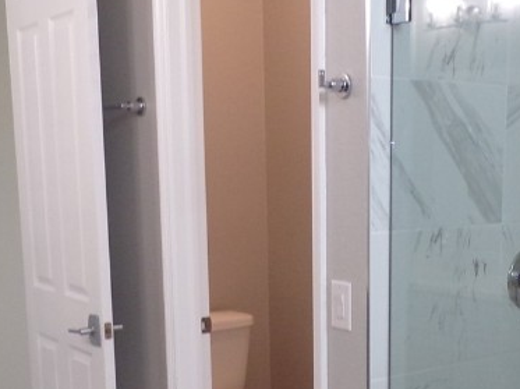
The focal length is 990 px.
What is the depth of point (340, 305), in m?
2.592
